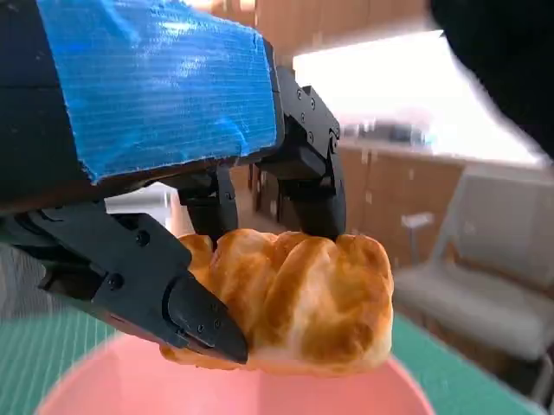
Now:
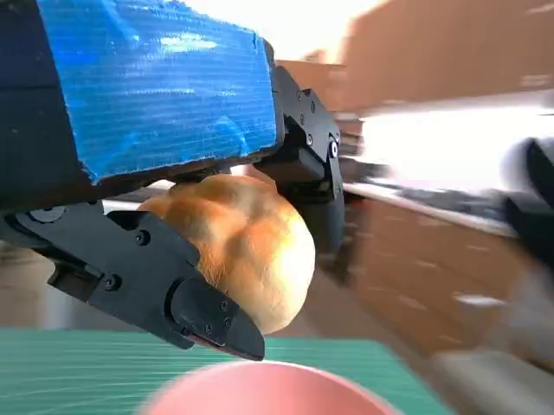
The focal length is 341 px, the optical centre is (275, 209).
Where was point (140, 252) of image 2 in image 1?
on the gripper
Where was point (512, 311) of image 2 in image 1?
[448, 225]
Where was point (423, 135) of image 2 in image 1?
[354, 68]
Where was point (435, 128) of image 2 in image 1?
[365, 60]
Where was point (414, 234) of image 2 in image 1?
[355, 169]
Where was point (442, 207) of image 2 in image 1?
[379, 138]
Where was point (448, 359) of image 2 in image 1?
[398, 277]
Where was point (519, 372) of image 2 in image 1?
[457, 276]
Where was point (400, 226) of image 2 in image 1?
[342, 162]
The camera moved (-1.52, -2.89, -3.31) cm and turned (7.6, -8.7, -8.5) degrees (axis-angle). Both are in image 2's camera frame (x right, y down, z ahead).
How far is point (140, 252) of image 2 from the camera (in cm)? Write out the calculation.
In image 1: it moves with the camera, so can't triangulate
Estimated depth: about 8.1 cm
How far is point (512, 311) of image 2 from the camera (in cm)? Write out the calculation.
In image 1: (448, 225)
Lens distortion: small
With the camera's turn undone = (448, 225) rotated by (-7.6, 8.7, 8.5) degrees = (515, 307)
Parallax in y = 307 - 311 = -4 px, too small to triangulate
Estimated depth: about 130.7 cm
